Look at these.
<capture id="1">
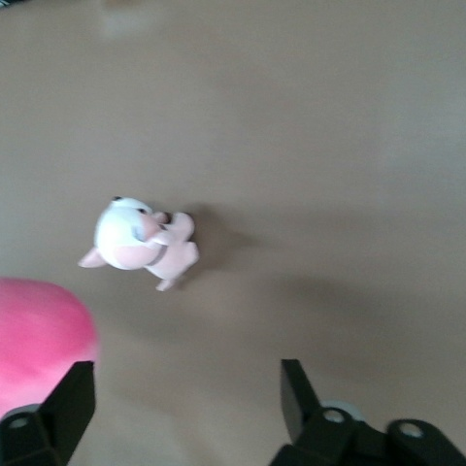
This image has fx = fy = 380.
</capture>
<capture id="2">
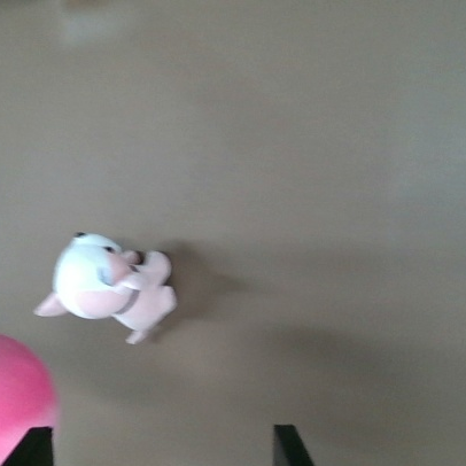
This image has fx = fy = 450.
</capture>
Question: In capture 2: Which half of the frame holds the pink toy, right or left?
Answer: left

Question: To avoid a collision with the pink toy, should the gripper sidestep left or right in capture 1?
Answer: right

